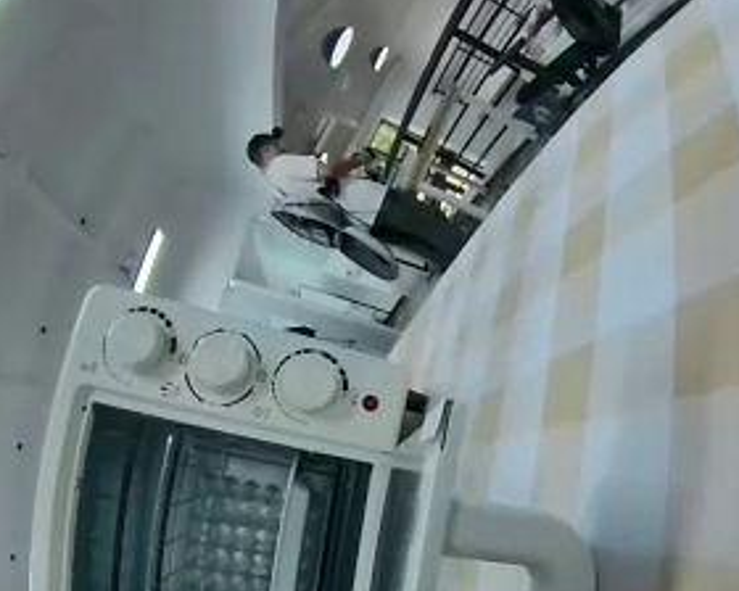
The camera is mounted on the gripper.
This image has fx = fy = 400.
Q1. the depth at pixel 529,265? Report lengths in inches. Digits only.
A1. 8.3

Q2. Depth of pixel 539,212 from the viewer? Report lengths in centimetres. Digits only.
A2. 22.6

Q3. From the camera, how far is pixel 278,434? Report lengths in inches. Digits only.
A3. 11.3

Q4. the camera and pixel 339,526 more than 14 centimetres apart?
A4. yes

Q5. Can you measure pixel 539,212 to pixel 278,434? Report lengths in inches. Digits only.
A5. 8.8

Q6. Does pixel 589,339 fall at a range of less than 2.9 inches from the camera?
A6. no

